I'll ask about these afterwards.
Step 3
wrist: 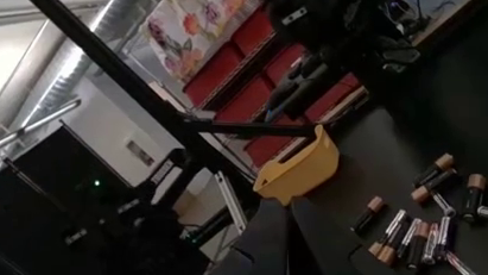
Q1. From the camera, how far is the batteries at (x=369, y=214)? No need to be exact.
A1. About 0.5 m.

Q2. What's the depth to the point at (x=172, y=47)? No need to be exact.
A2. About 2.7 m.

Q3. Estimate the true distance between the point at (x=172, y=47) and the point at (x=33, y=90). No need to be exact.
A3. About 2.5 m.

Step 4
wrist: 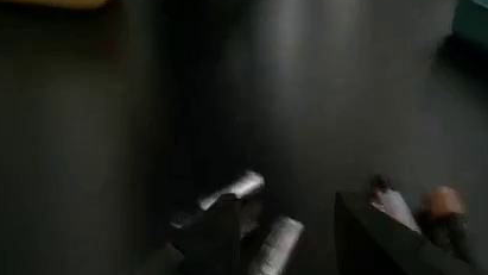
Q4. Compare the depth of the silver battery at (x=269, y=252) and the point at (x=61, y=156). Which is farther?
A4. The point at (x=61, y=156).

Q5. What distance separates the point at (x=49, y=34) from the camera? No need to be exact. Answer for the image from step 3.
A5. About 4.2 m.

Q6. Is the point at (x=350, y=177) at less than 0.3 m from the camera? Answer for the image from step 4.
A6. Yes.

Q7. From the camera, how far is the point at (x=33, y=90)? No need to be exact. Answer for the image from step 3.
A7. About 4.4 m.

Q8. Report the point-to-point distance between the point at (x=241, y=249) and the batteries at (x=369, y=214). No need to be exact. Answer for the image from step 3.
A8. About 0.4 m.

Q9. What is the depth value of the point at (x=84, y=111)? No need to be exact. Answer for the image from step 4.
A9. About 0.2 m.

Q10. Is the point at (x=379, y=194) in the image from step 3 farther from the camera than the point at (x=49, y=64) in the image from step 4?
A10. Yes.

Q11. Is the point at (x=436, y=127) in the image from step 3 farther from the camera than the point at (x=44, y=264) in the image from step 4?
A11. Yes.

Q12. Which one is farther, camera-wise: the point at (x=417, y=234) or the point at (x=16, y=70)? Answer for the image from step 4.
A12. The point at (x=16, y=70).

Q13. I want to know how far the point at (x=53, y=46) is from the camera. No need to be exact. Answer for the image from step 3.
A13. About 4.3 m.

